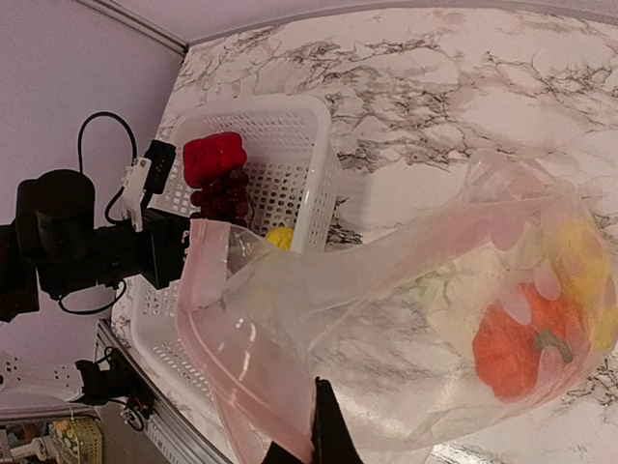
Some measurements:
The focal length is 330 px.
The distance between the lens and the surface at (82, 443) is 0.642 m.
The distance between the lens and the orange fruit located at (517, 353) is 0.231 m.
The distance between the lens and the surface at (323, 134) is 0.283 m.
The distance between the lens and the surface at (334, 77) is 0.416 m.
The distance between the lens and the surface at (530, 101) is 0.268 m.
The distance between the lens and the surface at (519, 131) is 0.274 m.
